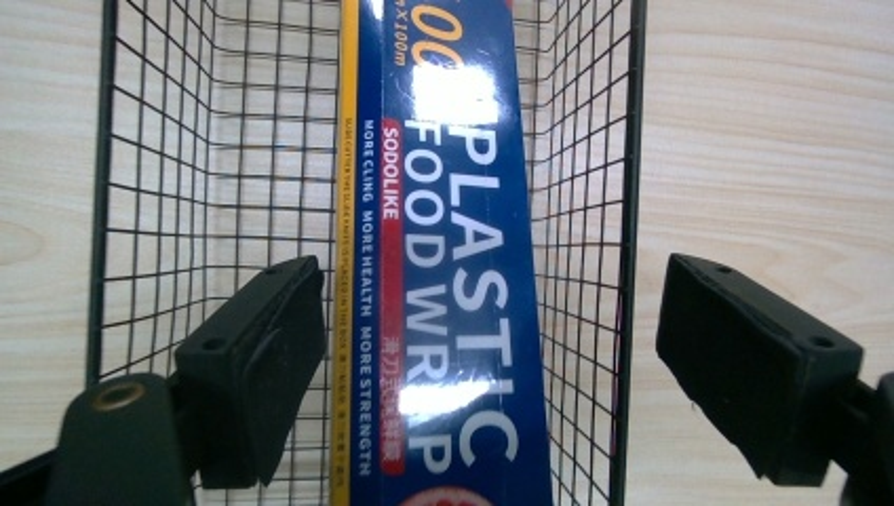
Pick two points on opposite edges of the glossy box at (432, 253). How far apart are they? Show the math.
Real size ≈ 4.7 cm
Endpoints: (338, 253), (530, 253)
Size in the image = 530 - 338 = 192 px
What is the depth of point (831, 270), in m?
0.240
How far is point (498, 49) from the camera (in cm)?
13.0
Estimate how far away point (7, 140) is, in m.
0.180
